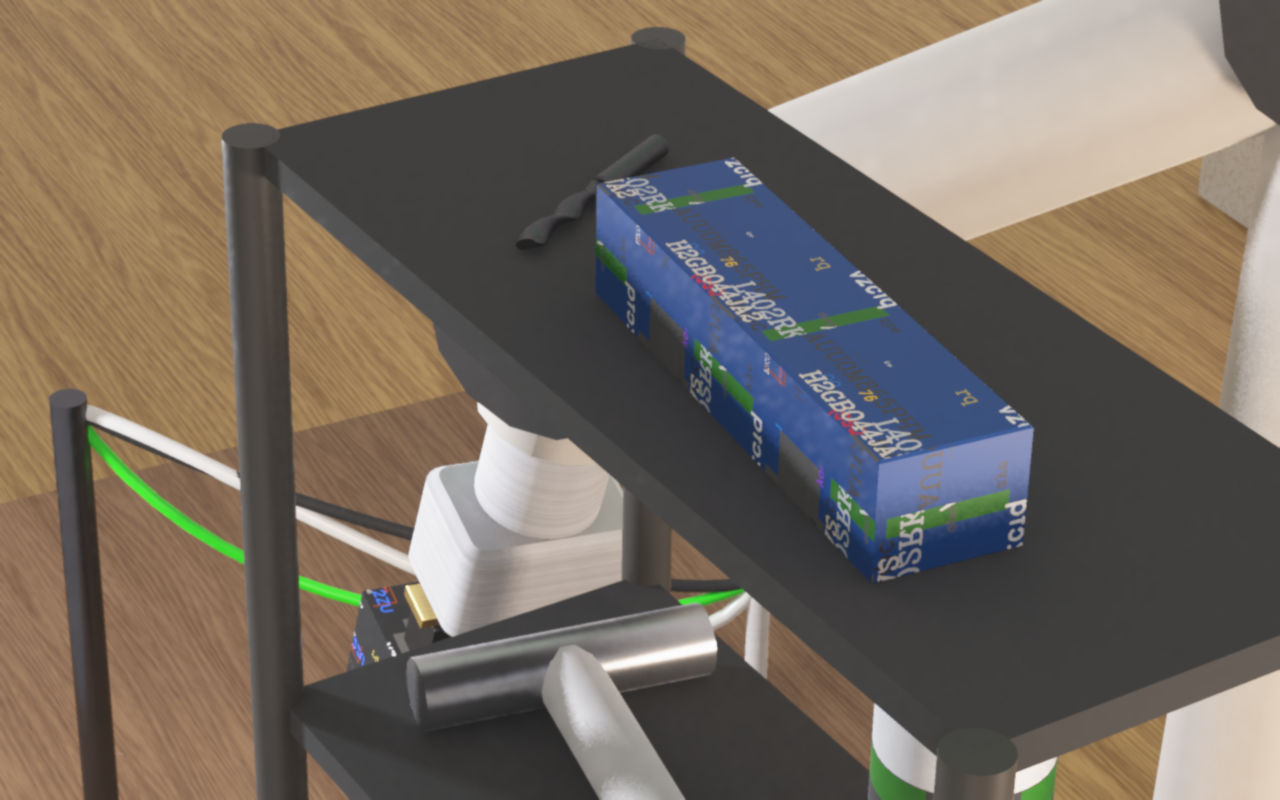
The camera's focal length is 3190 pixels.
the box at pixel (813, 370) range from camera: 0.8 meters
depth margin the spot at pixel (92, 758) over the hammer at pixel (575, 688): 0.6 meters
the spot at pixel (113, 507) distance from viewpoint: 2.1 meters
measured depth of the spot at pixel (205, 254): 4.2 meters
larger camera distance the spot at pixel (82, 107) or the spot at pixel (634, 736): the spot at pixel (82, 107)
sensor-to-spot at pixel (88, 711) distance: 1.7 meters
